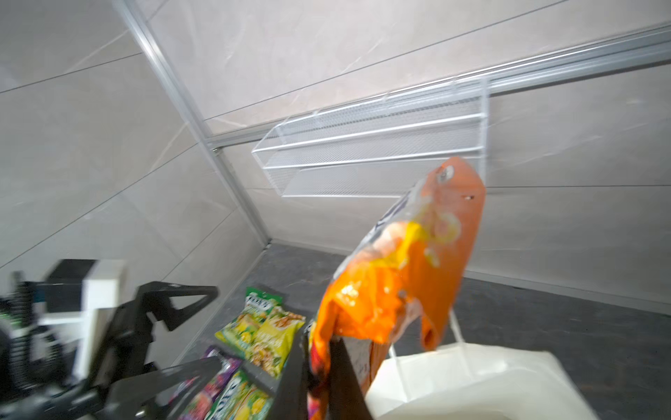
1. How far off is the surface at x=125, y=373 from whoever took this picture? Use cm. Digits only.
22.3
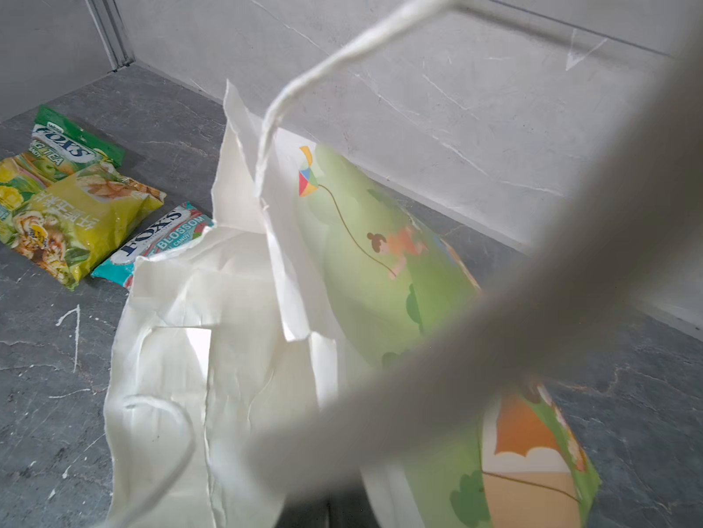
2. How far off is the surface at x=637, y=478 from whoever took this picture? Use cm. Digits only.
30.6
